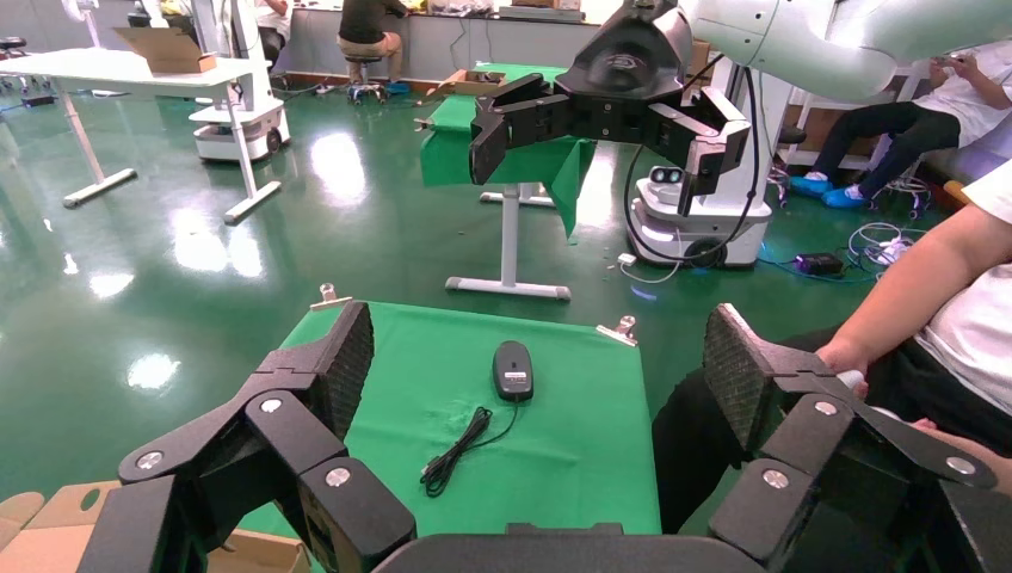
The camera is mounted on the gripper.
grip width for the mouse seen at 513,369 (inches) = 2.5
